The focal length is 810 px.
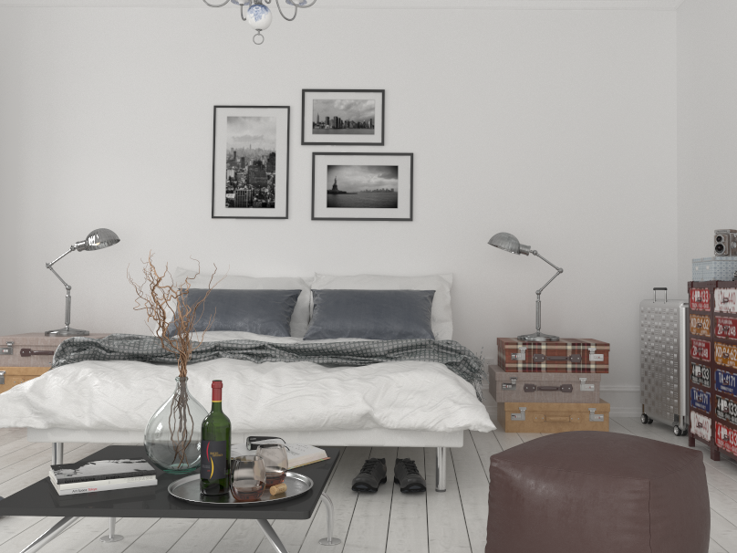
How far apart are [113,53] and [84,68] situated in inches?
9.4

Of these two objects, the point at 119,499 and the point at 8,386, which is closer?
the point at 119,499

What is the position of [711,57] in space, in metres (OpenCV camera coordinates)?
(2.15, -1.37, 4.95)

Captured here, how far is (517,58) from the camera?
571 centimetres

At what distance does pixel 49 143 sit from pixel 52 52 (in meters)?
0.66

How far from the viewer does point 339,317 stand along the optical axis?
16.7 feet

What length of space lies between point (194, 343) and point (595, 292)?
2909 mm

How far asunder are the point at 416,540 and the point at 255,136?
144 inches

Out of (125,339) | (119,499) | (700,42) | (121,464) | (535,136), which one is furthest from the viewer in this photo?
(535,136)

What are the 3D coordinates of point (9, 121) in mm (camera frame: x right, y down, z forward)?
(-2578, -1114, 5919)

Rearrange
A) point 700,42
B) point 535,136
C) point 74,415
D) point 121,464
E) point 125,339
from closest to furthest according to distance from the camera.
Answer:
point 121,464
point 74,415
point 125,339
point 700,42
point 535,136

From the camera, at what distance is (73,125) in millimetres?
5890

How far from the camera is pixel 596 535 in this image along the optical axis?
7.26 feet

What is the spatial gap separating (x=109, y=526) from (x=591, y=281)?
3.81 meters

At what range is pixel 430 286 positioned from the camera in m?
5.47

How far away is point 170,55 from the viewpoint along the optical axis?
5856mm

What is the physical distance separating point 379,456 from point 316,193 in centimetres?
220

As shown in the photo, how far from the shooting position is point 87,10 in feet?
19.3

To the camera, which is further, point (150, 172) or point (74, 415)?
point (150, 172)

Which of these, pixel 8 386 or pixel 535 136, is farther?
pixel 535 136

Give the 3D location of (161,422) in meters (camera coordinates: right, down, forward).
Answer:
(-0.60, 0.43, 2.42)

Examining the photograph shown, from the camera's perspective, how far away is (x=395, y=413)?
335 centimetres

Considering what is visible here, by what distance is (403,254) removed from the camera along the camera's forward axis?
573cm
